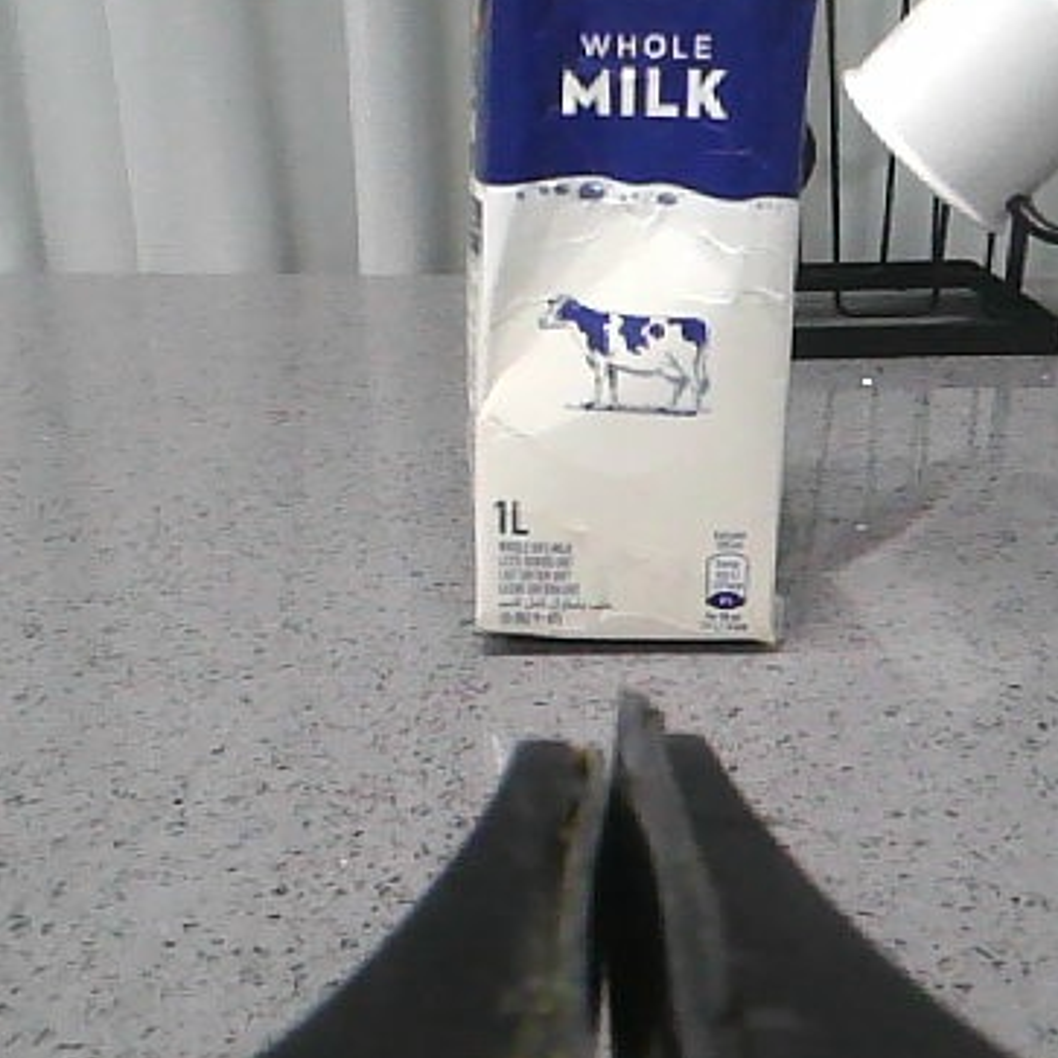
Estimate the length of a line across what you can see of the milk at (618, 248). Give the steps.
Physical size ≈ 7.2 cm
Edge pixels: (472, 241), (795, 257)
Size in the image = √((795 - 472)² + (257 - 241)²) = 323 px
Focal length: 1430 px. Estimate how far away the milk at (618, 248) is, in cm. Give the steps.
Distance from the camera = focal length × physical size / size in the image = 1430 × 7.2 / 323 = 31.9 cm
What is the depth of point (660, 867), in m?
0.094
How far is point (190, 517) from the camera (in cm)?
44.3
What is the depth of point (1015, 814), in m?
0.288
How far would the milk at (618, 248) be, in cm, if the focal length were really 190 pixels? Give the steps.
Distance from the camera = focal length × physical size / size in the image = 190 × 7.2 / 323 = 4.2 cm
